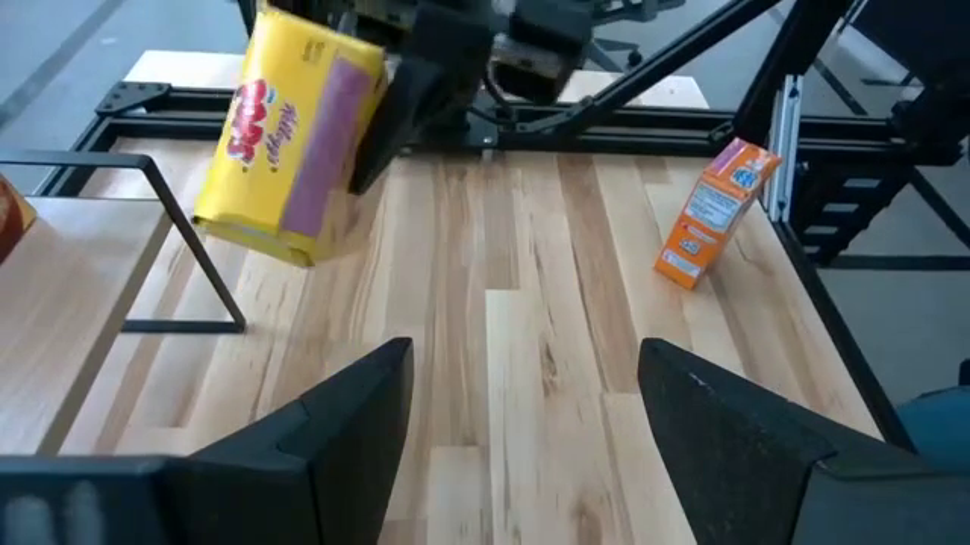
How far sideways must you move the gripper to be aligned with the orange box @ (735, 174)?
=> 7.3 inches to the right
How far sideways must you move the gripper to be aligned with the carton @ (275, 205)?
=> 2.9 inches to the left
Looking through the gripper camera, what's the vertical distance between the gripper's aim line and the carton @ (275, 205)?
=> 1.0 inches up
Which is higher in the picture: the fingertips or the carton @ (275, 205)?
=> the carton @ (275, 205)
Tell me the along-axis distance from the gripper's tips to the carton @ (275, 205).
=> 1.9 inches
